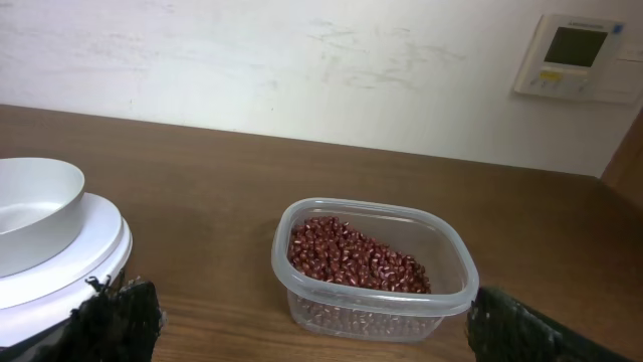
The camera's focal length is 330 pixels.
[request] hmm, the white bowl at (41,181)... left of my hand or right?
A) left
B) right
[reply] A
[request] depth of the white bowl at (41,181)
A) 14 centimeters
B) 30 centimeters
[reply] B
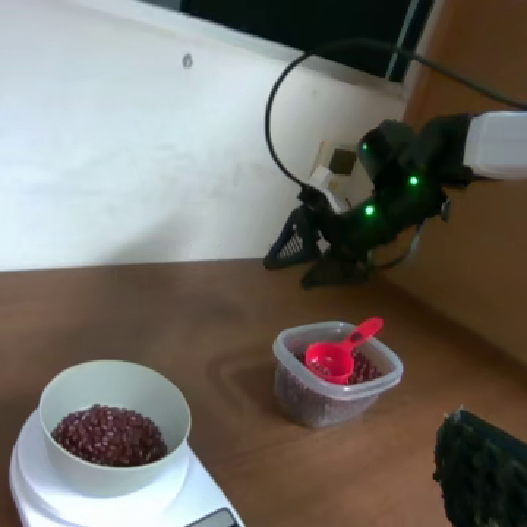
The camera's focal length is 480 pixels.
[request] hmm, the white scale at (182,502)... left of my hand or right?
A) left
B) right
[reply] A
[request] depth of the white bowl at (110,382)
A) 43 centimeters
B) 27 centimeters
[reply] A
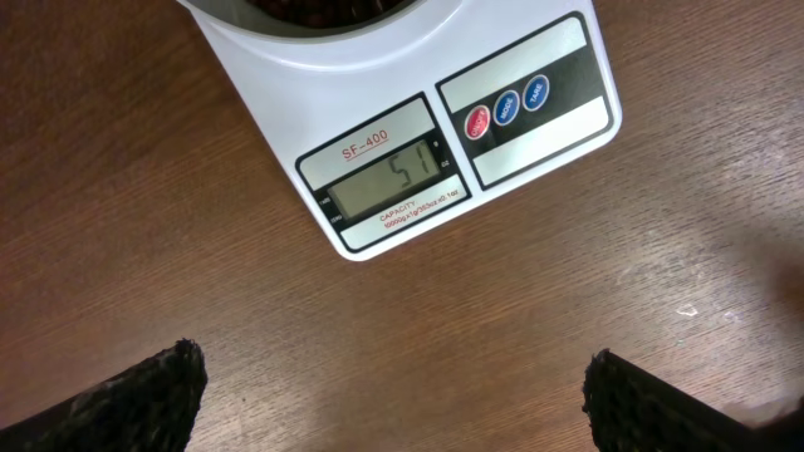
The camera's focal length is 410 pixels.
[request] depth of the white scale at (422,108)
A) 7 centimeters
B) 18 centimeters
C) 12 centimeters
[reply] B
